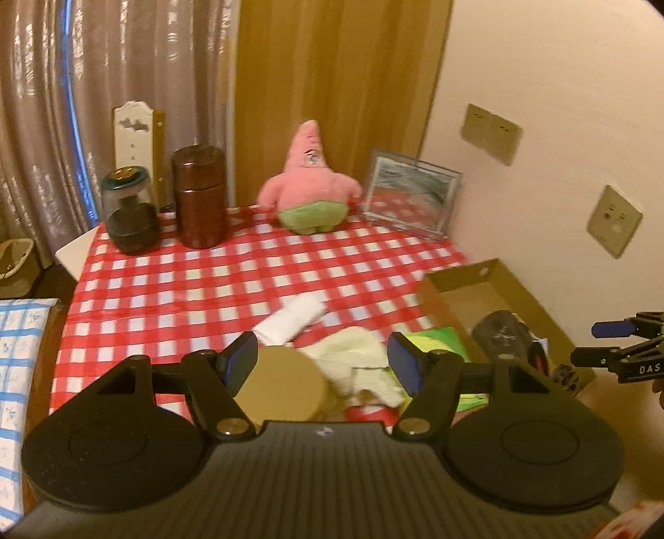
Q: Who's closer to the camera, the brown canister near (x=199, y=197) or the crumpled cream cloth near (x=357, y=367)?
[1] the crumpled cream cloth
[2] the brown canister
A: 1
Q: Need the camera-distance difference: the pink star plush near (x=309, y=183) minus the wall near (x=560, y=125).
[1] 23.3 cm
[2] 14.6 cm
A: 1
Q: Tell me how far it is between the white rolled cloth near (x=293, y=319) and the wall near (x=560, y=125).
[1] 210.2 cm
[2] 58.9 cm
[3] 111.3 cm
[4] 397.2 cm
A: 2
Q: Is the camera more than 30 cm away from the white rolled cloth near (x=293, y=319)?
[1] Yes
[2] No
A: 1
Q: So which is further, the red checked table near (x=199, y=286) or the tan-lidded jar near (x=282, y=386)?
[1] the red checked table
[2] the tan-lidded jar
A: 1
